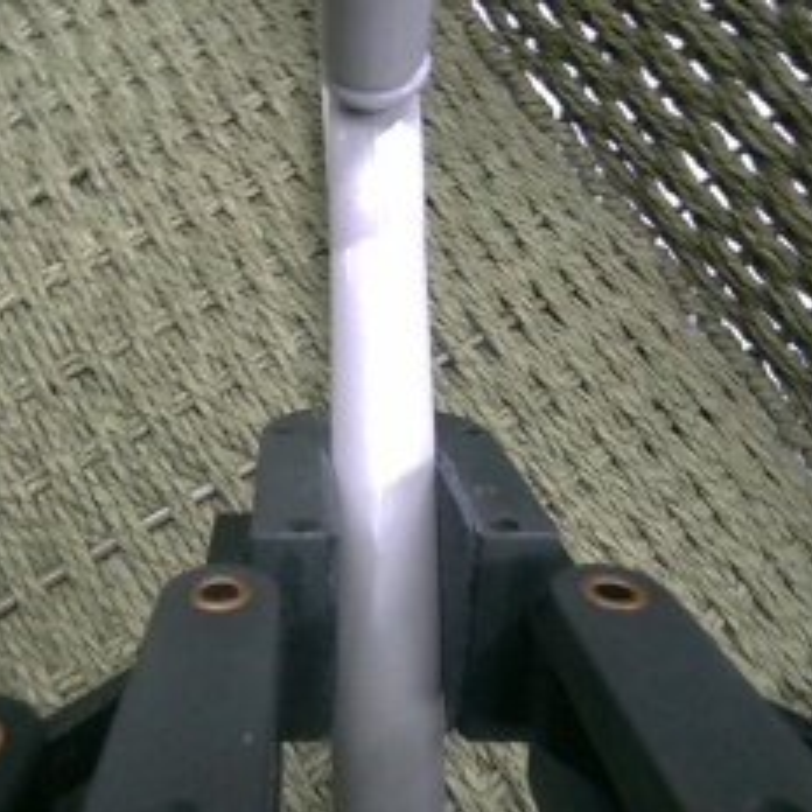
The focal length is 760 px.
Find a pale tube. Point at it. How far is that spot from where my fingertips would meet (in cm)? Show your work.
Where the fingertips would meet: pixel (372, 471), depth ≈ 11.4 cm
Pale tube: pixel (386, 705), depth ≈ 8.5 cm
Forward = object depth - fingertip depth = 8.5 - 11.4 = -2.9 cm
Right of the fingertips ≈ -0.1 cm
Down from the fingertips ≈ 2.5 cm
Distance = √(forward² + right² + down²) = √((-2.9)² + (-0.1)² + 2.5²) = 3.8 cm
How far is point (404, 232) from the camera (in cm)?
9.7
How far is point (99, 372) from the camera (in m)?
0.20
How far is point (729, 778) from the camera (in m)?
0.05
